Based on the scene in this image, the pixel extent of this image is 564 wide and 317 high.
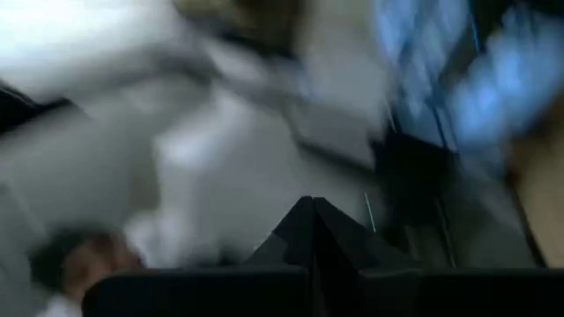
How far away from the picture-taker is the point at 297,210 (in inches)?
3.58

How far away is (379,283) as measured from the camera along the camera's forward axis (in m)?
0.048

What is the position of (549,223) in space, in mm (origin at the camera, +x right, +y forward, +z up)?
(477, 513, -116)

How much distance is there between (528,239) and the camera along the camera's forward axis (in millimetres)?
545

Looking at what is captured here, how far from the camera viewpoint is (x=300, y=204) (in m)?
0.097

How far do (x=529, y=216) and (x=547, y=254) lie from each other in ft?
0.305

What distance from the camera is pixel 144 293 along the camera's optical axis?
0.035 meters

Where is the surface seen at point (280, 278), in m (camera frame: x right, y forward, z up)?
(-0.001, 0.034, -0.014)

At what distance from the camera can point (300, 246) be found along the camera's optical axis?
0.067 metres

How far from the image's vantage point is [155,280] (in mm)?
35

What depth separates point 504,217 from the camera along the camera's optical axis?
629 mm

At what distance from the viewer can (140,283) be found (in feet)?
0.113

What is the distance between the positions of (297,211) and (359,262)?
33 mm

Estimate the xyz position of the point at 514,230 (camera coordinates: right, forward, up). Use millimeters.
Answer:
(468, 581, -146)
